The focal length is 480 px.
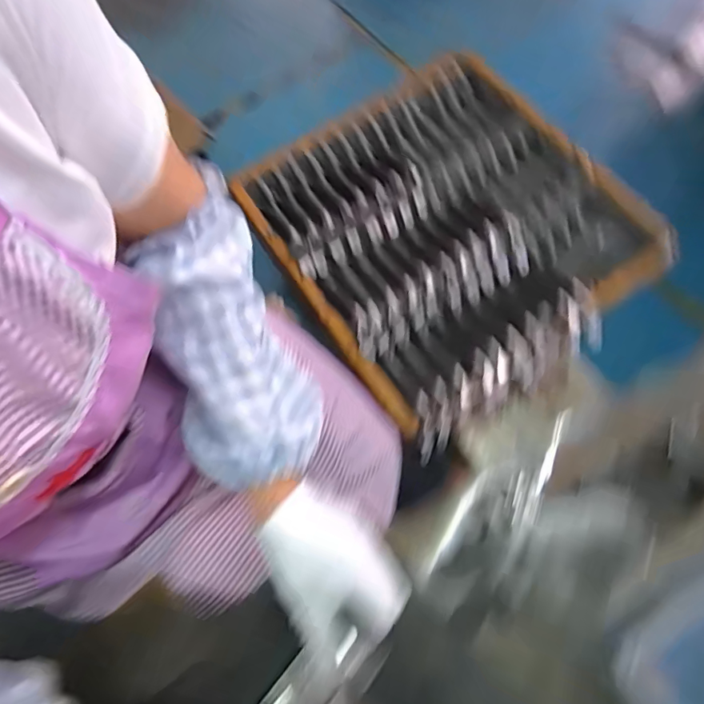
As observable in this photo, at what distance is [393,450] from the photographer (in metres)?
0.58

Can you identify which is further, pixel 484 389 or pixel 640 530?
pixel 484 389

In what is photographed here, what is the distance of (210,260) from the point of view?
0.37 metres

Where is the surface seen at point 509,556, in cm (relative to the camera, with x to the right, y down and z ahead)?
(12.1, 15.7, 37.0)

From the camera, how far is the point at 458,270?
2.523 feet

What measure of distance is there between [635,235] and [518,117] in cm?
30.5

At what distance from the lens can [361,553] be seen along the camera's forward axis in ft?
1.17

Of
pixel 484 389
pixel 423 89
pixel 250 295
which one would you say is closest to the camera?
pixel 250 295

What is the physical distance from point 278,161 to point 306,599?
2.436 feet

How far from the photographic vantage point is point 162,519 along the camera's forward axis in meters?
0.44

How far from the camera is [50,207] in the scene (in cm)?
22.7

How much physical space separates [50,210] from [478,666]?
449 millimetres

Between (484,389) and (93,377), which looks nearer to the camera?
(93,377)

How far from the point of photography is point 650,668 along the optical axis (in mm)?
329

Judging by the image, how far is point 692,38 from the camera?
182.4 centimetres

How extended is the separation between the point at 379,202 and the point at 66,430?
65.9cm

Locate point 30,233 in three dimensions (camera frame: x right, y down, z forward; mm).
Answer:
(-144, -53, 214)

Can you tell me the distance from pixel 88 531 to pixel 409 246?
0.63 meters

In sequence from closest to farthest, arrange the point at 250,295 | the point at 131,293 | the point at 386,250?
the point at 131,293 < the point at 250,295 < the point at 386,250

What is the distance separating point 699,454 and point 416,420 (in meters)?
0.35

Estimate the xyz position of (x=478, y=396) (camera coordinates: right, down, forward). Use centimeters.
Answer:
(18.0, 6.3, 68.4)

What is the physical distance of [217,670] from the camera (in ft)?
1.25

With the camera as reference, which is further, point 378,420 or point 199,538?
point 378,420
